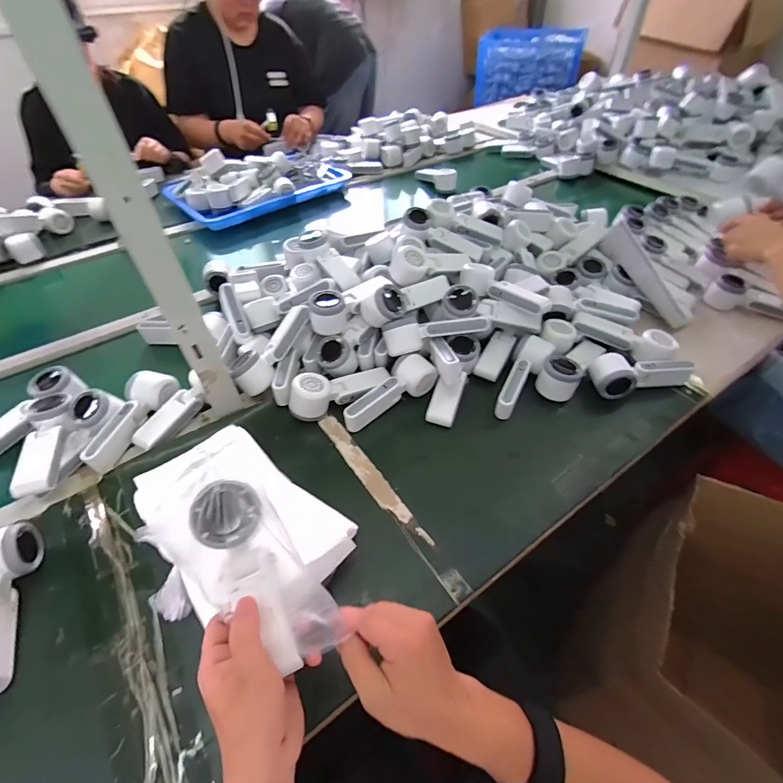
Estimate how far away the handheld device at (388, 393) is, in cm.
63.1
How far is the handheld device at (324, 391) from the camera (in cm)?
63.0
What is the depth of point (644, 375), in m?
0.619
